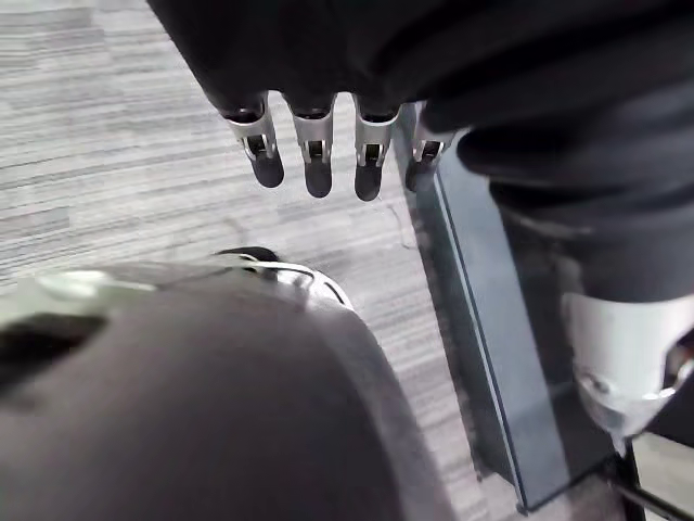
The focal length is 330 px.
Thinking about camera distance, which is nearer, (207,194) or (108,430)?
(108,430)

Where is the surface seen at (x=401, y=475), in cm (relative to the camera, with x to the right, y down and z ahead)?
(1.8, 8.4, 13.5)

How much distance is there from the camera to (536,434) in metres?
0.56

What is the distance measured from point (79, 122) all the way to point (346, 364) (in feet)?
2.04

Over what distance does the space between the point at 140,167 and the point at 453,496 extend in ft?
2.77

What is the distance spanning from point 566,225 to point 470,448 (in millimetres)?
748

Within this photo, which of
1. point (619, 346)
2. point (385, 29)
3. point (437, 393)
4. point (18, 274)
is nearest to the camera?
point (385, 29)

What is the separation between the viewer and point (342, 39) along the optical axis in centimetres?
6.5

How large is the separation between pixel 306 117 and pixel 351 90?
0.144 ft

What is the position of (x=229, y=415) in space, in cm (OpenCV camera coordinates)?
(-4.5, 5.1, 11.7)

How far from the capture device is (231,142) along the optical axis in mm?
577

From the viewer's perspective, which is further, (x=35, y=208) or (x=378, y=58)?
(x=35, y=208)

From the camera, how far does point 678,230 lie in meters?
0.07

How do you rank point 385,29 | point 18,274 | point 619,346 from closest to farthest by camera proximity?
point 385,29 → point 619,346 → point 18,274

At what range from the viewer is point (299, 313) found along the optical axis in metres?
0.20

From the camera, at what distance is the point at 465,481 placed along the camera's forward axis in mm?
680

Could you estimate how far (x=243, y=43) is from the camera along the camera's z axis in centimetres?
7.0

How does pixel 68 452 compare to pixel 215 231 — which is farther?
pixel 215 231

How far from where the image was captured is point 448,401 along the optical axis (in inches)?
26.72

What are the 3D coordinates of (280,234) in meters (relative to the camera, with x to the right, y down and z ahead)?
(-0.138, -0.064, 0.596)

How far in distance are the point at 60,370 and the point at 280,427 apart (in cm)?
9.1

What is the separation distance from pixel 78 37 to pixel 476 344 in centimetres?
81.6

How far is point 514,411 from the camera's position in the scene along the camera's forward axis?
55.3 cm
